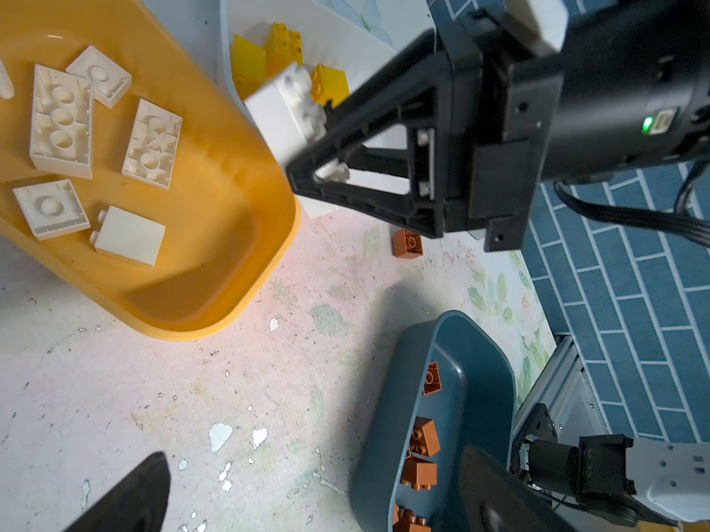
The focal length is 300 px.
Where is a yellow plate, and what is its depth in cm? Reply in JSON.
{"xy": [229, 213], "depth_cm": 28.3}
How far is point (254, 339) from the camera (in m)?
0.28
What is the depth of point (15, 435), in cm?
18.7
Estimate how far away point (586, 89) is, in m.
0.09
